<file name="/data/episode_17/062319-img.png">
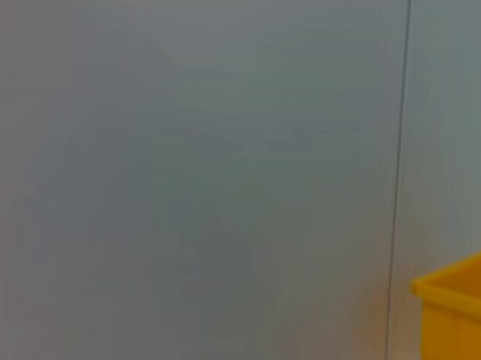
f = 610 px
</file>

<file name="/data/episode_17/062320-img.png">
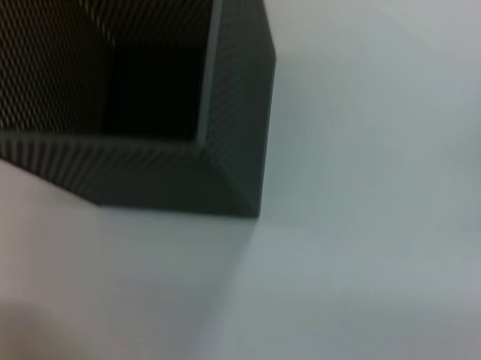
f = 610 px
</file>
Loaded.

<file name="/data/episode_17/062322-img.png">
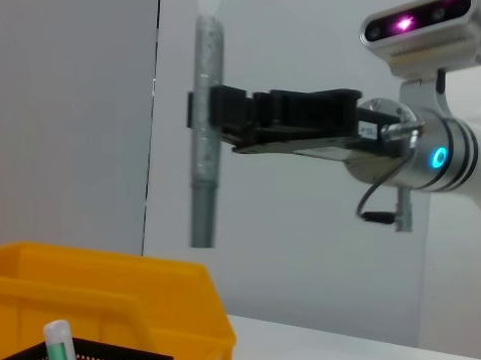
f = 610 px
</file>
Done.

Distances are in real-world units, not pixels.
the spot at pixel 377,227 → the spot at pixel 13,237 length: 48.0 cm
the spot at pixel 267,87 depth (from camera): 87.3 cm
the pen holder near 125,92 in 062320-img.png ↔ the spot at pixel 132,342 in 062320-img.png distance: 10.7 cm
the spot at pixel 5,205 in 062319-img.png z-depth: 31.3 cm
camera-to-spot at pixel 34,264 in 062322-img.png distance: 56.6 cm
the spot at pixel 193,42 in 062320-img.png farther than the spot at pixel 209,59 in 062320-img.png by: 11.2 cm
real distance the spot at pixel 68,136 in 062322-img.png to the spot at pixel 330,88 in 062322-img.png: 36.5 cm
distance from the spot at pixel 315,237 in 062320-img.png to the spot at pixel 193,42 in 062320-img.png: 9.8 cm
